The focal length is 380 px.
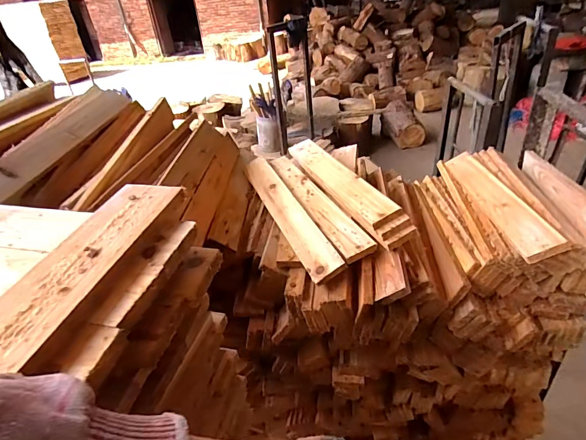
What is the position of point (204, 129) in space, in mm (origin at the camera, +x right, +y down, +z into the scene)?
(-238, -242, 1016)

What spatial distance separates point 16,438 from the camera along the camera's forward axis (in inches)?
6.13

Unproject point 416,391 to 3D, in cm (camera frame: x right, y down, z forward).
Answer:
(33.6, 46.4, 102.7)

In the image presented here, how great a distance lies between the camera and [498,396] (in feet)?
3.349

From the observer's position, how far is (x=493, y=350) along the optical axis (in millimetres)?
827

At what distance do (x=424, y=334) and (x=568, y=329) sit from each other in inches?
12.27

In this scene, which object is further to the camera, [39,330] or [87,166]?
[87,166]

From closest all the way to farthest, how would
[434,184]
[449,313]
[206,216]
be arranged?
[449,313], [206,216], [434,184]

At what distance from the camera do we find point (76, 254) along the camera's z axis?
0.341 metres

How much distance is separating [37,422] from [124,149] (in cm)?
85.1

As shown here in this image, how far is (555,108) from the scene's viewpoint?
996 mm

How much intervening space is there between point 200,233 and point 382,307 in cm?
41.2

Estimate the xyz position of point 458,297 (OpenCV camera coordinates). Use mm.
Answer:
(327, 153, 751)

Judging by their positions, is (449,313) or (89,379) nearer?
(89,379)

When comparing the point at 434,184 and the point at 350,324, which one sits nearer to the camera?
the point at 350,324

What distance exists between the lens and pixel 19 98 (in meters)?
1.053

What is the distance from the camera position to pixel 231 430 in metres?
0.534

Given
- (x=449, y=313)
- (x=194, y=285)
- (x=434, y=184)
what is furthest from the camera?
(x=434, y=184)

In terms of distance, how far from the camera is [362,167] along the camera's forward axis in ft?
3.438

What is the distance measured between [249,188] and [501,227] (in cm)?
62.2

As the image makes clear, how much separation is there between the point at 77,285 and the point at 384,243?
1.921 ft

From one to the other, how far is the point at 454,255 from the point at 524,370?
0.351 metres

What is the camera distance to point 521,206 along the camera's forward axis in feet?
2.669
